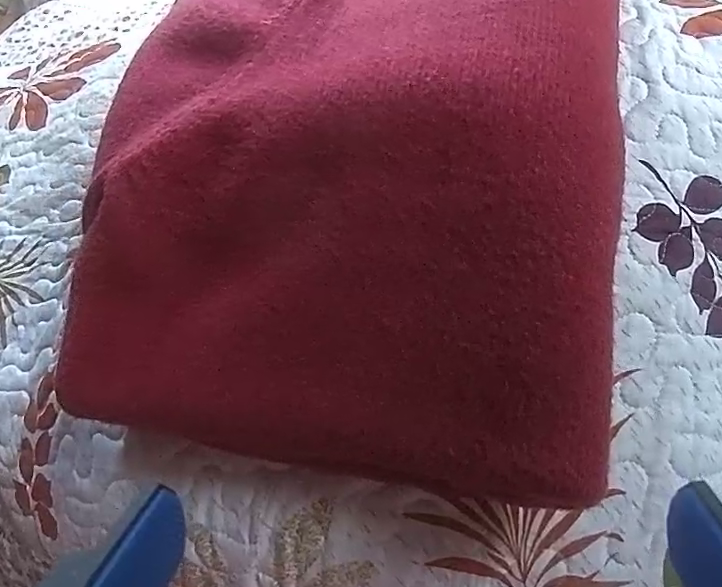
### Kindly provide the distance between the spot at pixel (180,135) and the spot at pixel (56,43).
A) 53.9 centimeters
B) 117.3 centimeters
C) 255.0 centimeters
A) 53.9 centimeters

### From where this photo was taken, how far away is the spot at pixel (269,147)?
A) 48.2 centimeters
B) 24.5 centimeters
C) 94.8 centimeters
B) 24.5 centimeters

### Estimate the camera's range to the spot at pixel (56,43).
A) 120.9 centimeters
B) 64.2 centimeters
B) 64.2 centimeters

